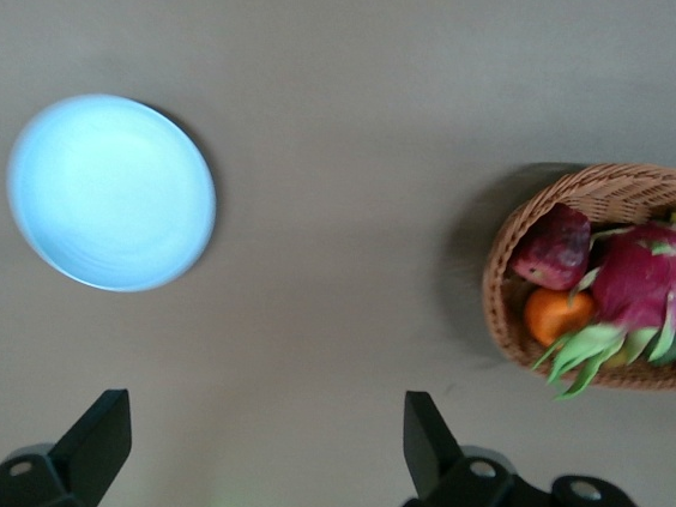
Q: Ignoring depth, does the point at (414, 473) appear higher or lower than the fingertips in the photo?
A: The point at (414, 473) is lower in the photo.
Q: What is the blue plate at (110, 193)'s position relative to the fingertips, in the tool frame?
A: Looks like 7.2 inches to the left, 3.3 inches up and 12.7 inches forward.
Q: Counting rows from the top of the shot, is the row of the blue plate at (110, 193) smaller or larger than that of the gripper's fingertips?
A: The row number is smaller for the blue plate at (110, 193).
